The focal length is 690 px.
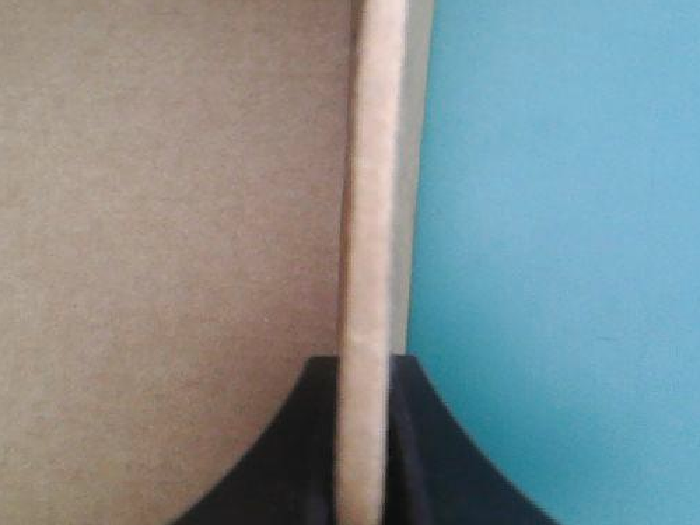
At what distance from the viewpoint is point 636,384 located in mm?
181

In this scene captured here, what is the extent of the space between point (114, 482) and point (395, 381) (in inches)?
4.23

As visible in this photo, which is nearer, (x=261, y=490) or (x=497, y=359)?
(x=261, y=490)

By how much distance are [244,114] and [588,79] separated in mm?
95

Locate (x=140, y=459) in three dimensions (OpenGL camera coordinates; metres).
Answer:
(-0.053, -0.050, -0.182)

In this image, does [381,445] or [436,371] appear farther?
[436,371]

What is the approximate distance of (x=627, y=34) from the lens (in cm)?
18.9

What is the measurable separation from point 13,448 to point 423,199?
0.415ft

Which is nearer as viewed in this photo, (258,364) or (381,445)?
(381,445)

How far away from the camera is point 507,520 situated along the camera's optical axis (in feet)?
0.243

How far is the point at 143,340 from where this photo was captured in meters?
0.180

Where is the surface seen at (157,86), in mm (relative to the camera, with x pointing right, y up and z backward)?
(-49, 45, -176)

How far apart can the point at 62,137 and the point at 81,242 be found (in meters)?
0.028

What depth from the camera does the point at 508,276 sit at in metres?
0.187

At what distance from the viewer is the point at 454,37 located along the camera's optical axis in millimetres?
195

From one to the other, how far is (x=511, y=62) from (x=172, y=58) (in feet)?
0.304

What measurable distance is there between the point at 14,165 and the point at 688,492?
19.0 cm

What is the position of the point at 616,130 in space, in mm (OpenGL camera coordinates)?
(73, 36, -187)

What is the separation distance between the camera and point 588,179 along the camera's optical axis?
18.7 centimetres

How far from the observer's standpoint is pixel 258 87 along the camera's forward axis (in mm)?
174

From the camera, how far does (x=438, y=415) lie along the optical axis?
0.322ft
